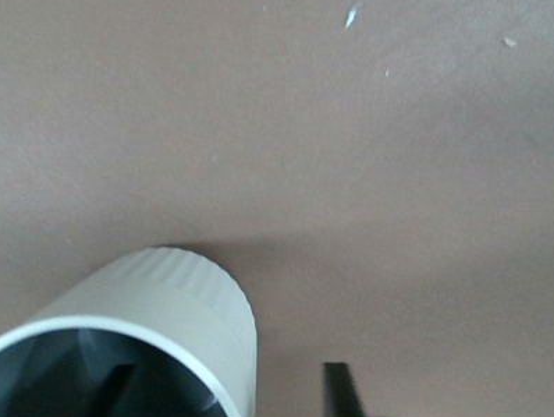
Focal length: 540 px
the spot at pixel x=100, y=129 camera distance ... 212 mm
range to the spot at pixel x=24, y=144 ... 213 mm
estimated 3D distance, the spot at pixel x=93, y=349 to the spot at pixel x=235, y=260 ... 65 mm
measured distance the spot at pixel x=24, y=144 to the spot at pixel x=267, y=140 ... 98 mm
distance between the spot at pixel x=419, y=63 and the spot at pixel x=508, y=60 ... 34 mm
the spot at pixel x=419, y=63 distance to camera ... 207 mm
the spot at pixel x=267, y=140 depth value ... 212 mm
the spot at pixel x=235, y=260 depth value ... 219 mm
